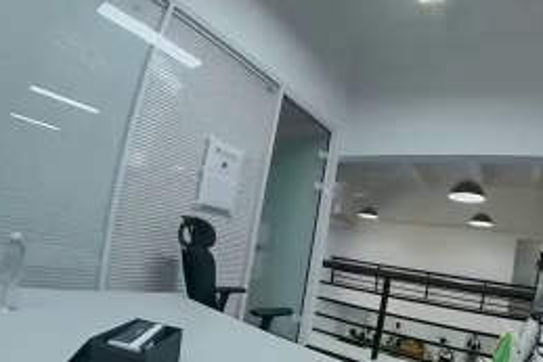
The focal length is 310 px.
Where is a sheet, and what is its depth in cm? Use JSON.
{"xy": [221, 162], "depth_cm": 204.5}
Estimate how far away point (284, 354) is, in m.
0.923
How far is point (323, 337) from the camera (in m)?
3.444
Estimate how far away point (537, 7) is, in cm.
210.8
